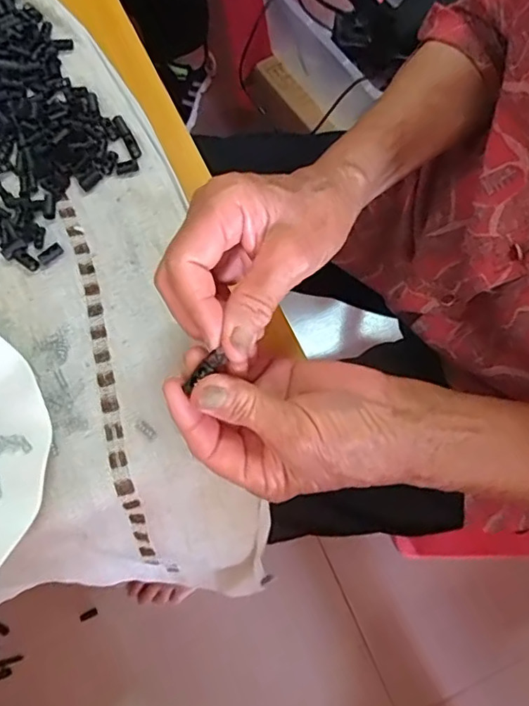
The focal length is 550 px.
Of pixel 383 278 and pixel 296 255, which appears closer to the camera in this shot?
pixel 296 255

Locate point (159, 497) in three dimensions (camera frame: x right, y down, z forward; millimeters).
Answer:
(-69, 89, 360)

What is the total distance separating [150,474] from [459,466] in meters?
0.181

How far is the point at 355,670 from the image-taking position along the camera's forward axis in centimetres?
79.6

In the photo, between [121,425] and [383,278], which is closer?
[121,425]

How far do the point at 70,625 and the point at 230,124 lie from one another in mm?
871

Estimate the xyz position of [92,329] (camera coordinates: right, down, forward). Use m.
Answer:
(-0.121, -0.018, 0.378)

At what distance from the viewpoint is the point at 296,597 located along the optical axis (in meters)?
0.838

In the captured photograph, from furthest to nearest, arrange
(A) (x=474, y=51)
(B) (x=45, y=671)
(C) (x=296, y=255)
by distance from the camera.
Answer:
(B) (x=45, y=671), (A) (x=474, y=51), (C) (x=296, y=255)

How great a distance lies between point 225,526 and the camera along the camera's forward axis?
1.251 feet

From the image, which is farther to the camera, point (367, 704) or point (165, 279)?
point (367, 704)

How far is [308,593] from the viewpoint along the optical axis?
84.2cm

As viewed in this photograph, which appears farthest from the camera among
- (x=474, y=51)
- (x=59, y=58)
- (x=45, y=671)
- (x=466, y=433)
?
(x=45, y=671)

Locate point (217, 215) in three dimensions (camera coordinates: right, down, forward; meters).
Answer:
(-0.024, -0.069, 0.265)

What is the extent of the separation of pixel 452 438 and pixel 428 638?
0.627 m

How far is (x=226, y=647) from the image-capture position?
0.808m

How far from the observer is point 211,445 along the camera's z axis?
0.297 metres

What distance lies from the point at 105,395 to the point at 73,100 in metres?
0.246

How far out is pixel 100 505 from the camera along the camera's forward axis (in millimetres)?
349

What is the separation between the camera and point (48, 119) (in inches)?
16.07

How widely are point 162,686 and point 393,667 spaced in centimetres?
31.0

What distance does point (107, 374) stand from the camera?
0.370 meters

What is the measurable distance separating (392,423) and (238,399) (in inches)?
3.17
